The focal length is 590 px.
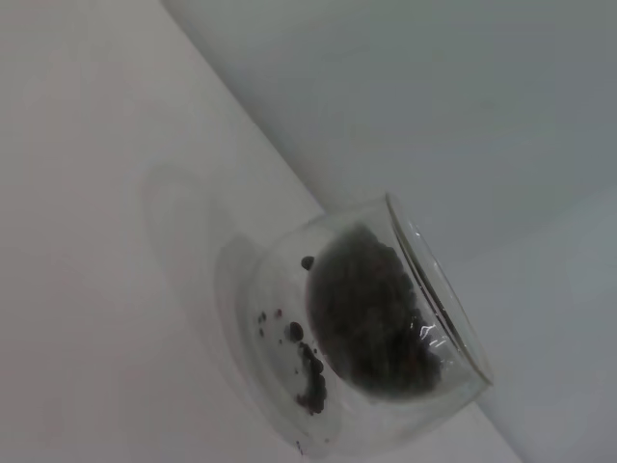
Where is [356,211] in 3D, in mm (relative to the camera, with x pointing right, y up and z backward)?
(47, 20, -513)

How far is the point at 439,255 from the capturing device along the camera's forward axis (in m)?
0.559

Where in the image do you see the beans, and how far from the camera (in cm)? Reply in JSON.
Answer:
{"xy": [371, 319], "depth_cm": 21.2}

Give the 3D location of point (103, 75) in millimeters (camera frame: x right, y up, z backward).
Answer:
(-85, 68, -252)

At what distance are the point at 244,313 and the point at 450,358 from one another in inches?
3.58

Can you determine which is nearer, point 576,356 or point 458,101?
point 458,101

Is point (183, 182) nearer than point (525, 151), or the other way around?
point (183, 182)

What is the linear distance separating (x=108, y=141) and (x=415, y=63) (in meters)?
0.273

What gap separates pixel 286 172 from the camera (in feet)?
1.454

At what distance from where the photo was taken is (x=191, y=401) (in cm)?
19.1

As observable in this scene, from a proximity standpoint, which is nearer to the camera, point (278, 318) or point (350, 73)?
point (278, 318)

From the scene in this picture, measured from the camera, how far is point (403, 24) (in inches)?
16.27

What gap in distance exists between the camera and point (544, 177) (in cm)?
51.3

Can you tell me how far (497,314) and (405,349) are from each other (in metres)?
0.451

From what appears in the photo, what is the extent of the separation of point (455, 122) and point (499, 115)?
3.5 cm

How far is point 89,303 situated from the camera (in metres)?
0.171

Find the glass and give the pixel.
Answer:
[443,329]

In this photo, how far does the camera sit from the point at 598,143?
0.496 meters

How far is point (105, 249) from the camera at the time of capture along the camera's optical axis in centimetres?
19.2
